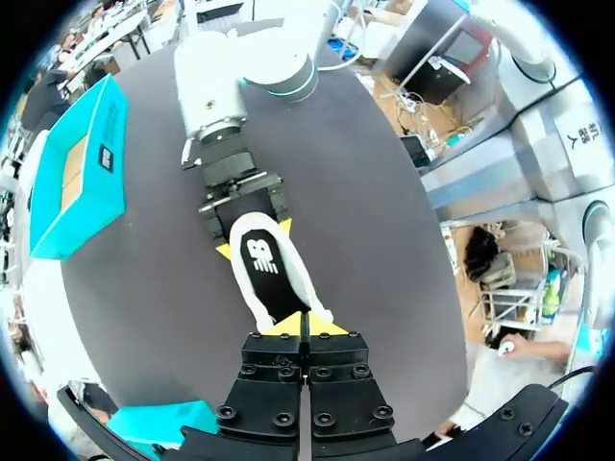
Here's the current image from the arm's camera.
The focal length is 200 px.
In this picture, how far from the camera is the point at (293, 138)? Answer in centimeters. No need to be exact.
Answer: Around 38 centimeters.
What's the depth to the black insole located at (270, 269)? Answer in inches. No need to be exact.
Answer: Around 12 inches.
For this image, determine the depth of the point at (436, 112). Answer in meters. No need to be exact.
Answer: Around 1.55 meters.
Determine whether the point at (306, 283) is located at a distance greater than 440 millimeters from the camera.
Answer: No.
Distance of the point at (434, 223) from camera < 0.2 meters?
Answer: No.
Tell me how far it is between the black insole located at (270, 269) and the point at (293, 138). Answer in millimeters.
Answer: Around 259 millimeters.
